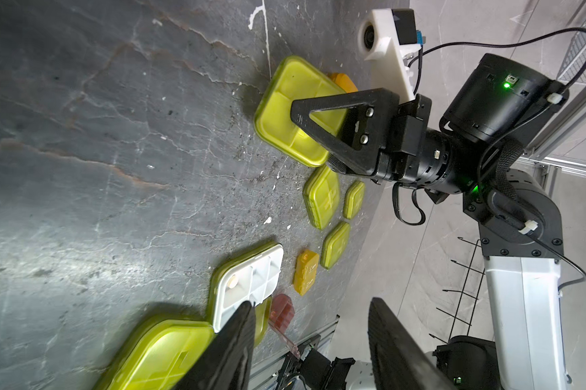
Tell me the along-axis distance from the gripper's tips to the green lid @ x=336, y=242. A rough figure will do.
286 millimetres
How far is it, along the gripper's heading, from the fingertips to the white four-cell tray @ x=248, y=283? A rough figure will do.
100 millimetres
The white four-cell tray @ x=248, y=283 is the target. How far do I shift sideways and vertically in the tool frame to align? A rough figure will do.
left 63 millimetres; down 96 millimetres
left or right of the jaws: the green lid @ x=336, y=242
right
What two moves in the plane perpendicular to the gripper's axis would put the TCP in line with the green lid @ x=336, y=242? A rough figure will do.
right 49 millimetres; down 203 millimetres
